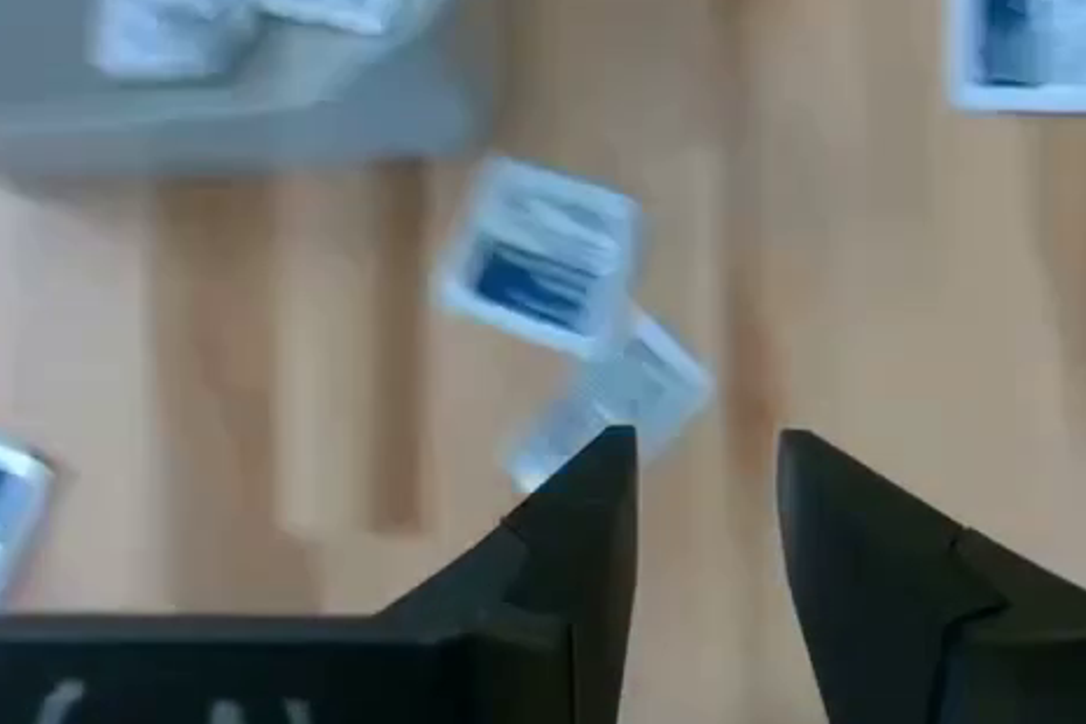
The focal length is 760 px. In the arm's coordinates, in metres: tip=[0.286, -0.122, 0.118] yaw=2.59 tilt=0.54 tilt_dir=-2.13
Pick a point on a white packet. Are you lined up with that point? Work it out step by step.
White packet: pixel (606, 400)
Where the gripper would land: (681, 481)
Gap right in the image: about -0.023 m
Gap up in the image: about 0.024 m
Image right, in the arm's axes = (cos(yaw), sin(yaw)) = (cos(2.59), sin(2.59)) = (-0.852, 0.524)
Image up, in the arm's axes = (-sin(yaw), cos(yaw)) = (-0.524, -0.852)
Move = gap right * image right + gap up * image up = -0.023 * (-0.852, 0.524) + 0.024 * (-0.524, -0.852) = (0.007, -0.033) m
Goal = tip + move = (0.286, -0.122) + (0.007, -0.033) = (0.293, -0.155) m
Distance to move = sqrt(0.007^2 + (-0.033)^2) = 0.034 m
Lined up (within 0.02 m)? 0.034 >= 0.02, so no
